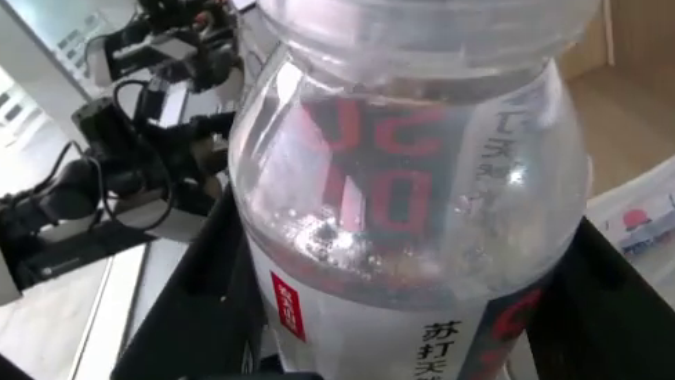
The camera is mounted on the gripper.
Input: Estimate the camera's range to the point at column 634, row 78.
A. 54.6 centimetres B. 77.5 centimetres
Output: B
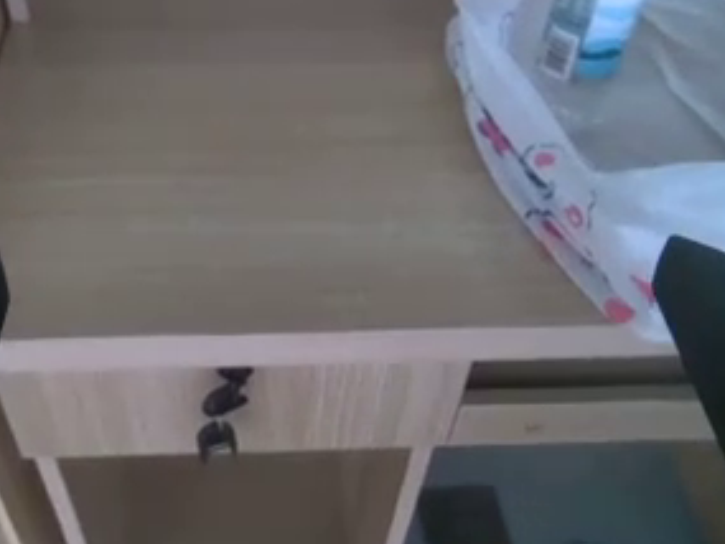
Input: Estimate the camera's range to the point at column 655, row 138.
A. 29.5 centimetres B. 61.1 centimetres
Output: B
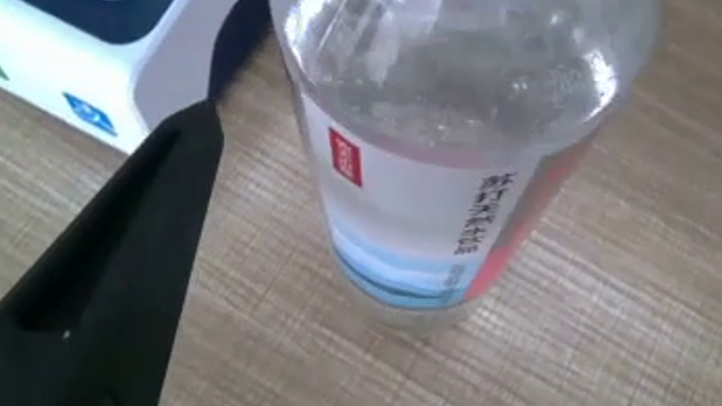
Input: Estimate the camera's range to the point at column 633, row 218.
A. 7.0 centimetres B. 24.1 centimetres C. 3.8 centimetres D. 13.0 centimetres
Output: B
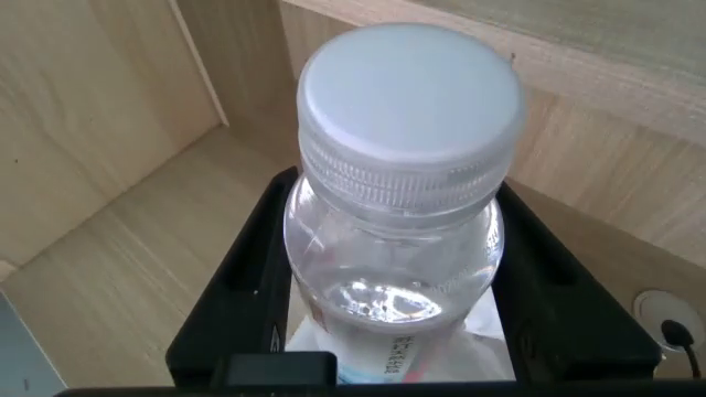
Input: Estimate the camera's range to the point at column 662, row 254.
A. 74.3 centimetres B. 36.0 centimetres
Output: B
